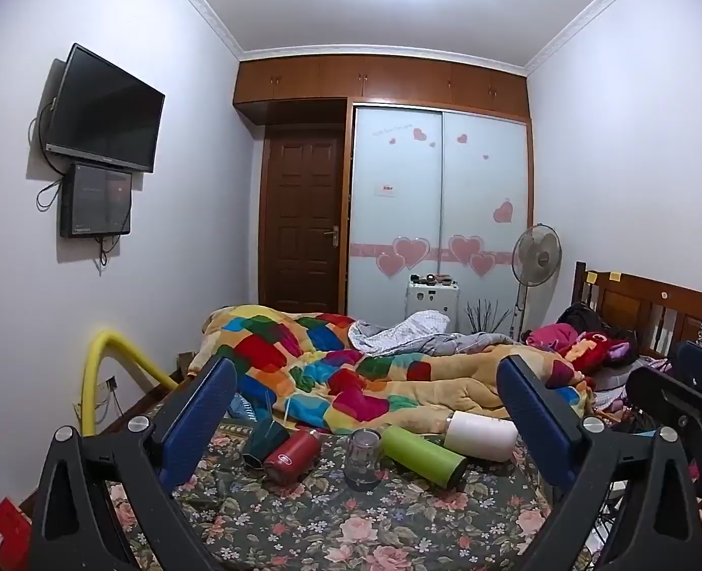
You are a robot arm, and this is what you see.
the green bottle near <425, 455> depth:
48 cm
depth at the red plush near <595, 348>:
97 cm
the white bottle near <480, 435>/point <442, 10> farther from lens:
point <442, 10>
camera-nearest of the colourful patchwork quilt near <346, 374> and the red flask near <292, 455>:
the red flask
point <367, 482> camera distance:
48 cm
